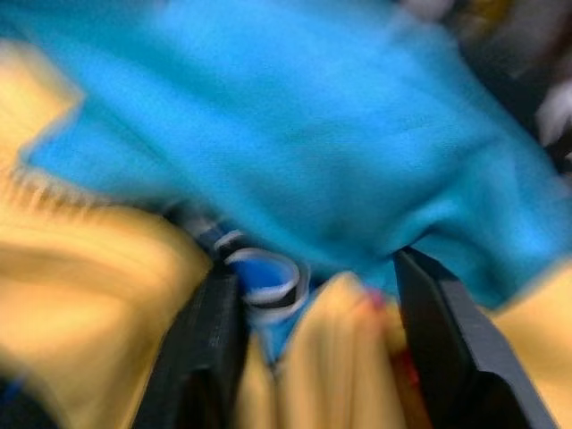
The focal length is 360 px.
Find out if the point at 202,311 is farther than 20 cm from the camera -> no
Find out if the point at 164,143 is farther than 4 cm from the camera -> yes
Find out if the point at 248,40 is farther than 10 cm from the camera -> no
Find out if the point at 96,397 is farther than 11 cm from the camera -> no
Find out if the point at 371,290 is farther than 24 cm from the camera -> no
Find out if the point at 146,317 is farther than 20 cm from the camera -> no
